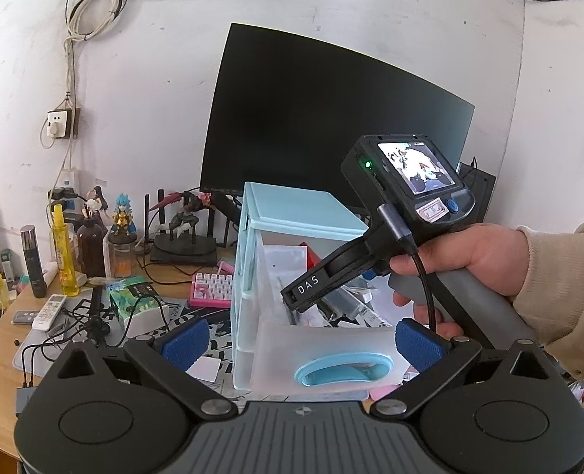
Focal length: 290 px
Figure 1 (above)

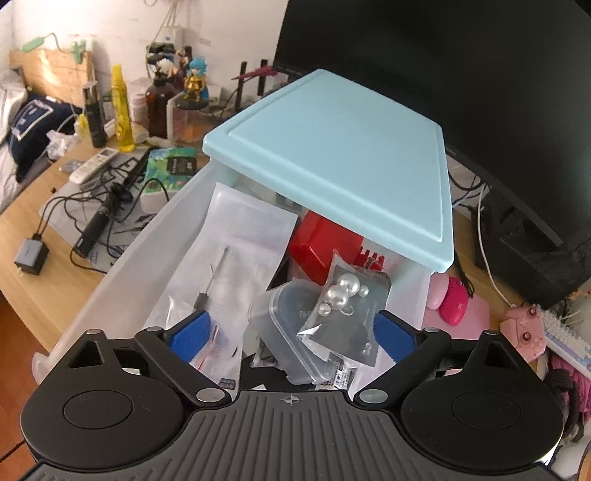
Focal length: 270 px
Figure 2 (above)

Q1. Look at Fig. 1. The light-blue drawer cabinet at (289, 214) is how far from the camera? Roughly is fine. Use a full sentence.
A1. The distance from the camera to the light-blue drawer cabinet at (289, 214) comes out to 39 cm.

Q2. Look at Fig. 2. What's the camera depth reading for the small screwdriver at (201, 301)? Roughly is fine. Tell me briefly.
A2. The small screwdriver at (201, 301) sits 16 cm from the camera.

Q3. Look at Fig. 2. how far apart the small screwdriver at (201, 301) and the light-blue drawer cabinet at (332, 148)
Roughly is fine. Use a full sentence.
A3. Between the small screwdriver at (201, 301) and the light-blue drawer cabinet at (332, 148), the distance is 13 cm.

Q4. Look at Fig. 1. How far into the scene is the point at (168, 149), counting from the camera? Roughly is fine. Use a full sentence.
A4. The distance between the lens and the point at (168, 149) is 83 cm.

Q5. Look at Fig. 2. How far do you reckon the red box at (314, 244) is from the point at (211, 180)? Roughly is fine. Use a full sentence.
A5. Going straight from the red box at (314, 244) to the point at (211, 180) covers 8 cm.

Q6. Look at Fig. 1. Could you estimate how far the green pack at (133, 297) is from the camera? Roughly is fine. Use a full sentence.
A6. The depth at the green pack at (133, 297) is 53 cm.

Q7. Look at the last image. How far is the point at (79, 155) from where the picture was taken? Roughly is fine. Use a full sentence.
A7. From the lens, the point at (79, 155) is about 51 cm away.

